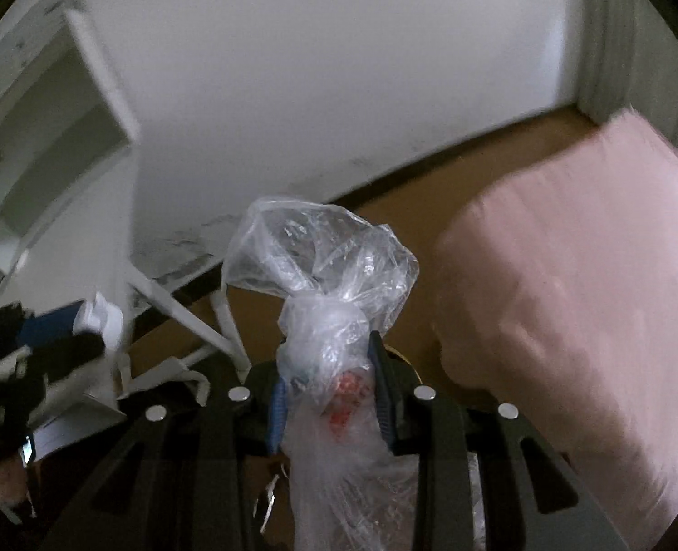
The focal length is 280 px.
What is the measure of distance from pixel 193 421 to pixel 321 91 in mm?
765

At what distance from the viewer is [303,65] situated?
540mm

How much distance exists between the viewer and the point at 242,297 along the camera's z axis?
35.06 inches

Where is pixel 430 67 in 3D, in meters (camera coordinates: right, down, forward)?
(0.310, -0.690, 0.704)

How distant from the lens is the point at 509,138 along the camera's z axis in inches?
46.14

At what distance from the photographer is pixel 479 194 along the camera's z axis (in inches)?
38.26

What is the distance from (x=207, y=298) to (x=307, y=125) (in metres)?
0.665

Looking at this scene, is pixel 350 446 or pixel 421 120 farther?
pixel 421 120

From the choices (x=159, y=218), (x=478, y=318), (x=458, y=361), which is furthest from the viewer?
(x=159, y=218)

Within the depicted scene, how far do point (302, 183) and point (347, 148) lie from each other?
7.11 inches

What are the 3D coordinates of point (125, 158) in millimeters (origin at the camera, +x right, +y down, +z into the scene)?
(-316, -174, 298)

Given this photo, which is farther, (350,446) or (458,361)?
(458,361)

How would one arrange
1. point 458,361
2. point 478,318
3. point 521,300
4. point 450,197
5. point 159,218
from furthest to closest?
point 450,197 → point 159,218 → point 458,361 → point 478,318 → point 521,300

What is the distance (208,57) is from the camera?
1.298 feet

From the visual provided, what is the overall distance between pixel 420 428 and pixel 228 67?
2.253ft

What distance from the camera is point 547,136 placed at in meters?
1.172

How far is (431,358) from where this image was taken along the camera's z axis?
674 mm

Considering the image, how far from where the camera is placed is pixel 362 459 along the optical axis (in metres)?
0.085

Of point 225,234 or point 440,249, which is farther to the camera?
point 225,234

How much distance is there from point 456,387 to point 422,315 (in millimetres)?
223

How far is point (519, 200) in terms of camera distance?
0.414 meters

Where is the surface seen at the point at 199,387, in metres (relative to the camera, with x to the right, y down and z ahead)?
(-0.377, 0.307, 0.650)

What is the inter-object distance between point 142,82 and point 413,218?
0.898 m
